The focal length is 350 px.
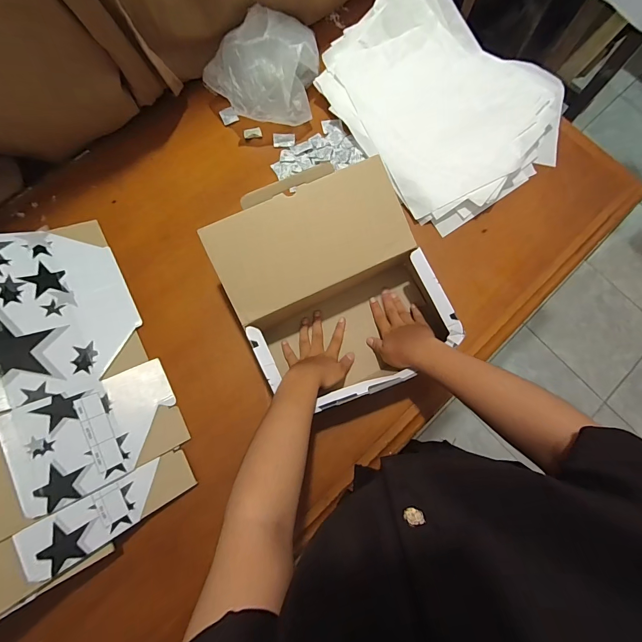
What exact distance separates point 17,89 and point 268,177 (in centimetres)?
36.7

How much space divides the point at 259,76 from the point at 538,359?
1.34m

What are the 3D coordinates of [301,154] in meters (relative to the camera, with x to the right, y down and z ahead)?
(-0.036, -0.320, 0.645)

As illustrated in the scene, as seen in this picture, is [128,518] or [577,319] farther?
[577,319]

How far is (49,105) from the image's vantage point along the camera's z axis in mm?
540

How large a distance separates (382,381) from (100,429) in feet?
1.36

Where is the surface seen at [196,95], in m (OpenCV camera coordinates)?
(-0.243, -0.450, 0.675)

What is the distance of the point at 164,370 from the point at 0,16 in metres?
0.50

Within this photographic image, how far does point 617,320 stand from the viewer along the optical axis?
4.257ft

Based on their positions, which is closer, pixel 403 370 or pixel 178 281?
pixel 403 370

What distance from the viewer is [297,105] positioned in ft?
2.00

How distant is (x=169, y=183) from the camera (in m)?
0.65

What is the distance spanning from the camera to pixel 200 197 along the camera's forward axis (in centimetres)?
64.5

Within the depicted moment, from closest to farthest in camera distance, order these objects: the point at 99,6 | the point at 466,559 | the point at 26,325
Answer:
the point at 466,559
the point at 99,6
the point at 26,325

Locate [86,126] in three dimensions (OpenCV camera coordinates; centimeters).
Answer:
(-39.9, -33.8, 60.3)

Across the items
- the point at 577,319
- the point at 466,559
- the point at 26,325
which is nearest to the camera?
the point at 466,559

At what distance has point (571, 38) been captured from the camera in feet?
3.54

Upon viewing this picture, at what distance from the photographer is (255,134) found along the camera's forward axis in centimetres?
65.4

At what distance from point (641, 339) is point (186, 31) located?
68.17 inches

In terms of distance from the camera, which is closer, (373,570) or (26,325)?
(373,570)

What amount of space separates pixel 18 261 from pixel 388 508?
0.65 metres

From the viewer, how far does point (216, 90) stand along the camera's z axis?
599 millimetres

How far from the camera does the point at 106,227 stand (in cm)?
63.7
